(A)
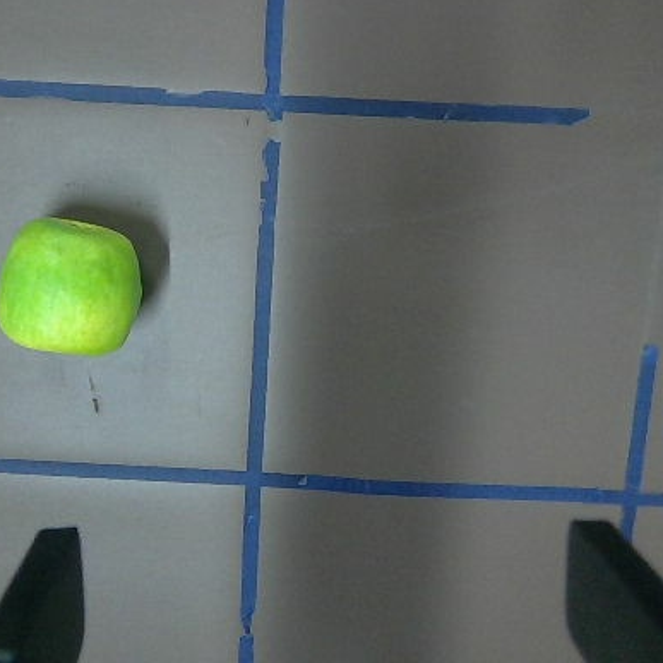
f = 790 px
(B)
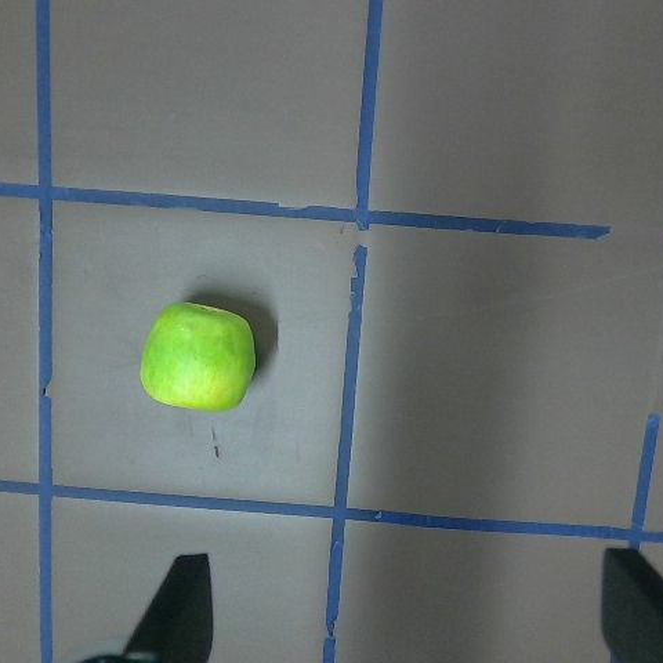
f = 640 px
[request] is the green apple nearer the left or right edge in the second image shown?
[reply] left
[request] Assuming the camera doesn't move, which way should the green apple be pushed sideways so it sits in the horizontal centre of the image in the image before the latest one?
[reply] right
